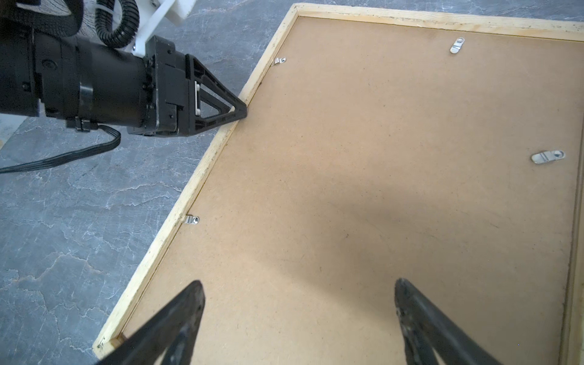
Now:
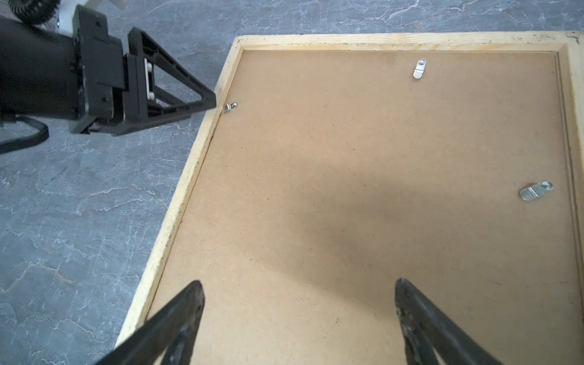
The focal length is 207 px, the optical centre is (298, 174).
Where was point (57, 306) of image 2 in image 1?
[86, 295]
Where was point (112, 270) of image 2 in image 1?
[140, 262]
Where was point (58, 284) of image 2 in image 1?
[87, 274]
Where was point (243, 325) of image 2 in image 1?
[269, 318]
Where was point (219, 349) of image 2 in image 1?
[244, 340]
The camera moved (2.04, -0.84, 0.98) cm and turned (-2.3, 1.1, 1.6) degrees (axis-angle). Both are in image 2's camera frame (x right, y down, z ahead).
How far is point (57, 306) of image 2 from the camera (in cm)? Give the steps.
In image 1: (86, 295)
Lens distortion: small, but non-square pixels can throw off triangulation
Estimated depth ≈ 22.2 cm
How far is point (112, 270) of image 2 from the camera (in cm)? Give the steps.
In image 1: (140, 262)
Lens distortion: small, but non-square pixels can throw off triangulation
Estimated depth ≈ 22.2 cm
